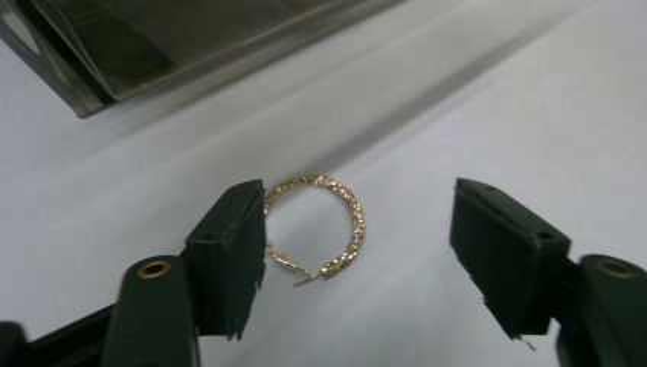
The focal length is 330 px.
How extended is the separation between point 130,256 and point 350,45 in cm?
15.2

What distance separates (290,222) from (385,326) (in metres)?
0.055

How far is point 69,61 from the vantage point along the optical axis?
64mm

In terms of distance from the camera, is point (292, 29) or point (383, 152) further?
point (292, 29)

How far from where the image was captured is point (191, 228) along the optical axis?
137 millimetres

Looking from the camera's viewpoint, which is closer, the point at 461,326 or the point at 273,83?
the point at 461,326

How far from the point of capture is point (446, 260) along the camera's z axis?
138 millimetres

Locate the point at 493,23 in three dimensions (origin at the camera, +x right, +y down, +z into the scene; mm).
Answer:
(105, -99, 204)

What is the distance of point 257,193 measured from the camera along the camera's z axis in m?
0.093

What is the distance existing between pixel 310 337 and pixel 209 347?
0.120ft

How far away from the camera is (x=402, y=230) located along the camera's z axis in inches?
5.62

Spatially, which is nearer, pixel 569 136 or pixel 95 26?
pixel 95 26

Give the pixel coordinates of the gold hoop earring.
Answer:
[316,227]

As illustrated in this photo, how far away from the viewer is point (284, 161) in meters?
0.153

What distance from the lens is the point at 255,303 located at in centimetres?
12.6

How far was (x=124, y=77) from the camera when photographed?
0.074 metres

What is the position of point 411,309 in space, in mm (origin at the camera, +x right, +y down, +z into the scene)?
(34, 49, 129)

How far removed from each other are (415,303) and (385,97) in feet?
0.334
